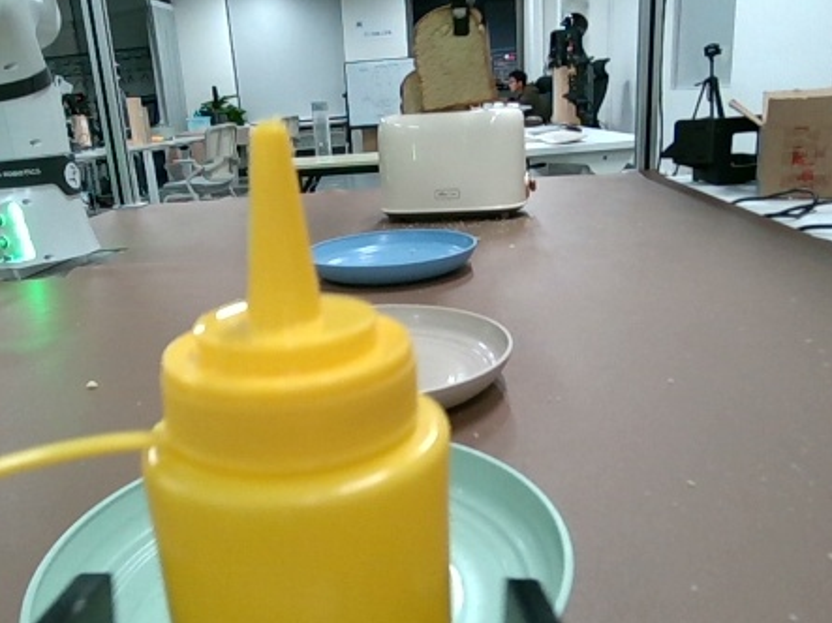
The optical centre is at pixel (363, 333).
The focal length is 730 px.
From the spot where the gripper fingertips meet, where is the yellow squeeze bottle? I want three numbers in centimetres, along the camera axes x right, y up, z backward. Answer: [0.2, 4.4, 7.2]
